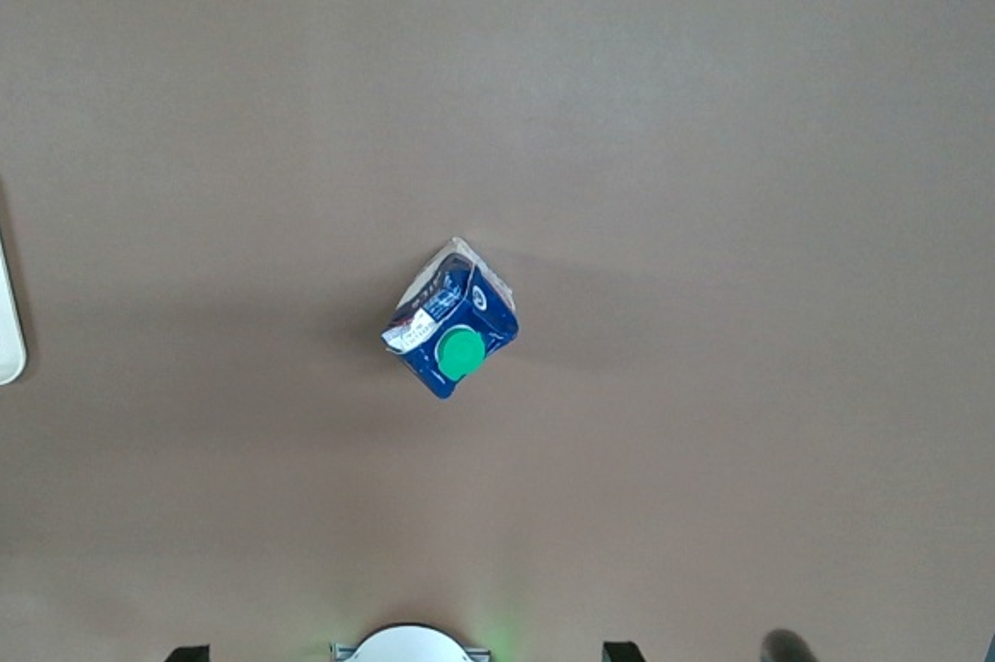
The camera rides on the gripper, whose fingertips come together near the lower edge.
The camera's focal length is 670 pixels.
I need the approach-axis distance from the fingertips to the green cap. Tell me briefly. 29.2 centimeters from the fingertips.
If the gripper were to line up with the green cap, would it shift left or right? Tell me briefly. Right!
